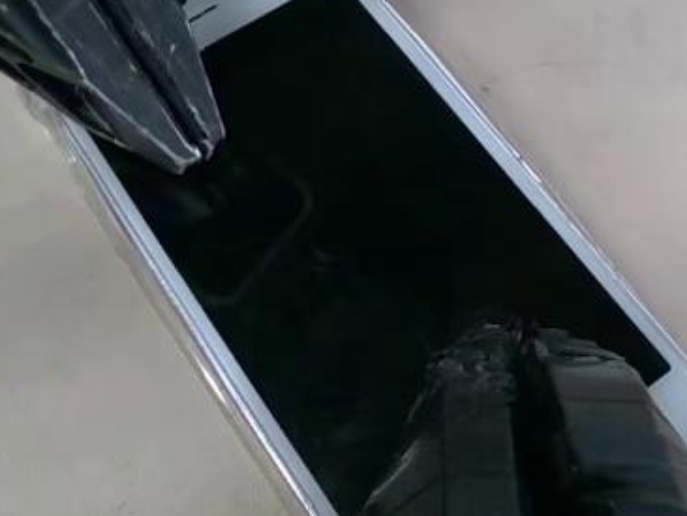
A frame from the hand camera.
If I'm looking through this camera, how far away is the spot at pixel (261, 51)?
5.4 inches
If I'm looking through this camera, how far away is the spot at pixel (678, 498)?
2.2 inches
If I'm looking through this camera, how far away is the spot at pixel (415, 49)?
5.3 inches
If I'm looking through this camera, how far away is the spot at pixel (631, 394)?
2.7 inches
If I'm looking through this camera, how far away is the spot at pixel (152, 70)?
4.0 inches
